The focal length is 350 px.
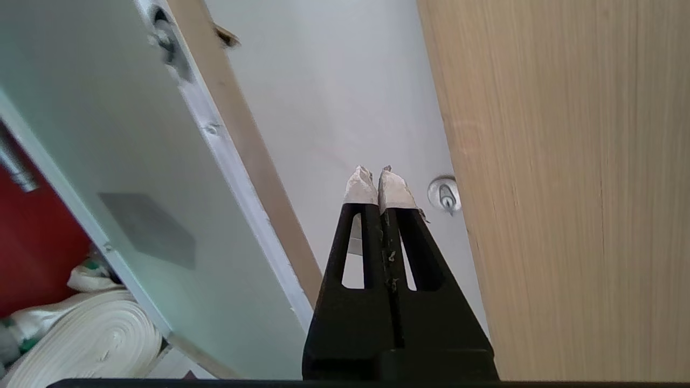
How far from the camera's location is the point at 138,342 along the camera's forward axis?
2.262 ft

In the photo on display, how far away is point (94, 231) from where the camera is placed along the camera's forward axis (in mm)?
593

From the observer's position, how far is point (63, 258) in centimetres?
69.8

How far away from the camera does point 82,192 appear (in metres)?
0.530

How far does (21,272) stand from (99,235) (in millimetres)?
200

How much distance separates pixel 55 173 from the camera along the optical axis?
1.760ft

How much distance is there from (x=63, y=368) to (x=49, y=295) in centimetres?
16.2

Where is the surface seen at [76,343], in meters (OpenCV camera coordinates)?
(-0.476, 0.263, 0.609)

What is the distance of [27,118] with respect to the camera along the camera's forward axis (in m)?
0.485

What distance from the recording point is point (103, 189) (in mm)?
461

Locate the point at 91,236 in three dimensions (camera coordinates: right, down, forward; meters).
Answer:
(-0.438, 0.070, 0.593)

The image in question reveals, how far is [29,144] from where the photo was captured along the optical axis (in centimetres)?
51.4
